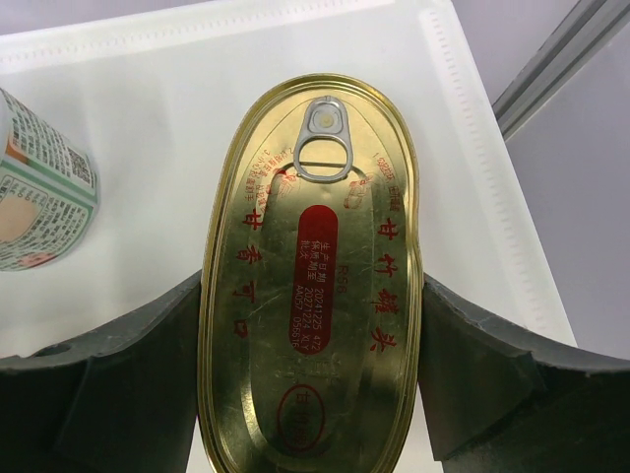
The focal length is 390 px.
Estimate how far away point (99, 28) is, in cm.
19.0
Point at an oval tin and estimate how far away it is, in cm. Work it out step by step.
Location: (309, 327)
Edges: (204, 270), (422, 280)
Size in the image = √((422 - 204)² + (280 - 270)²) = 218 px
Actual size ≈ 6.9 cm
Depth = focal length × actual size / size in the image = 390 × 6.9 / 218 = 12.3 cm
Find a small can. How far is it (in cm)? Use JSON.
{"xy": [49, 182], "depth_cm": 14.0}
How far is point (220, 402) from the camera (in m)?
0.11
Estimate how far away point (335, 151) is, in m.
0.13
